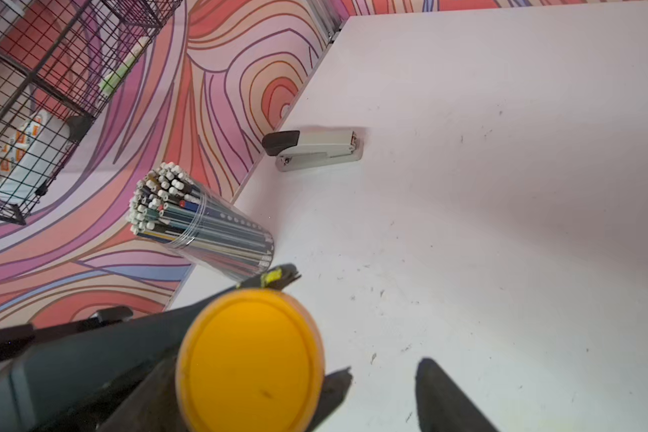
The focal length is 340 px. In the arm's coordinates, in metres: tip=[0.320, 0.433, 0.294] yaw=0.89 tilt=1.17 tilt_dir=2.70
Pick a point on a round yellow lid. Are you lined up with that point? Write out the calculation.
Round yellow lid: at (249, 373)
Going straight down, the gripper lands at: (302, 378)
Gap right in the image ≈ 0.003 m
Gap up in the image ≈ -0.003 m
Image right, in the arm's axes = (cos(yaw), sin(yaw)) = (cos(0.89), sin(0.89)) = (0.629, 0.777)
Image up, in the arm's axes = (-sin(yaw), cos(yaw)) = (-0.777, 0.629)
Move = gap right × image right + gap up × image up = 0.003 × (0.629, 0.777) + (-0.003) × (-0.777, 0.629) = (0.004, 0.000) m
Target = tip + move = (0.320, 0.433) + (0.004, 0.000) = (0.324, 0.433) m
Length of the move = √(0.004² + 0.000²) = 0.004 m
Lined up (within 0.02 m)? 0.004 < 0.02, so yes
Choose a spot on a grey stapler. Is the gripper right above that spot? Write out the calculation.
Grey stapler: at (316, 148)
Going straight down, the gripper lands at: (302, 378)
Gap right in the image ≈ -0.107 m (measured parallel to the ground, though from here the point appears right of the landing spot)
Gap up in the image ≈ 0.318 m
Image right, in the arm's axes = (cos(yaw), sin(yaw)) = (cos(0.89), sin(0.89)) = (0.629, 0.777)
Image up, in the arm's axes = (-sin(yaw), cos(yaw)) = (-0.777, 0.629)
Move = gap right × image right + gap up × image up = -0.107 × (0.629, 0.777) + 0.318 × (-0.777, 0.629) = (-0.314, 0.117) m
Target = tip + move = (0.320, 0.433) + (-0.314, 0.117) = (0.006, 0.550) m
Length of the move = √((-0.314)² + 0.117²) = 0.335 m
Lined up (within 0.02 m)? 0.335 ≥ 0.02, so no
